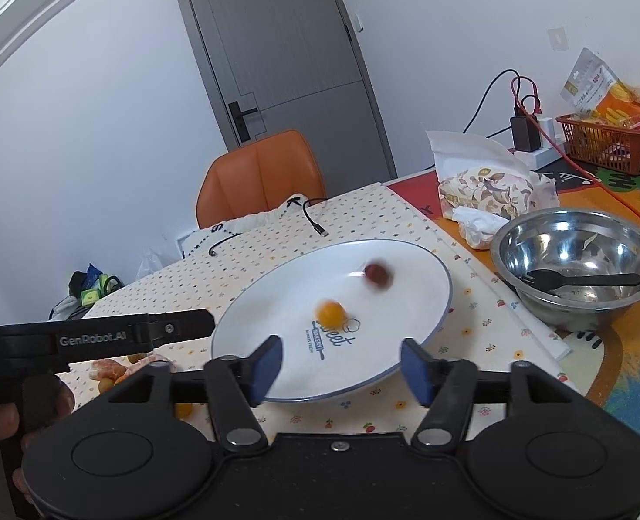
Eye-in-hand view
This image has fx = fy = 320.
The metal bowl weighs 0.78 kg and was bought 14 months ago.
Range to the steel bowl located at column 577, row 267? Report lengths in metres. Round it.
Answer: About 0.21 metres.
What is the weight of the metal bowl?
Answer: 0.78 kg
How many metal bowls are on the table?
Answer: Just one
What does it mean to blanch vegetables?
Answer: Boil them briefly, then cool them in ice water
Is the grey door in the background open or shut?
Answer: Shut
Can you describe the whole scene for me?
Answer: A black gripper with blue-grey fingertips reaches over a table covered with a patterned cloth, where a white oval plate holds a small orange round item, with a dark reddish one at or above it. A metal bowl with a black utensil, a pack of tissues and a basket with packaged items are on the right. Behind the table are an orange-brown chair, white walls and a grey door.
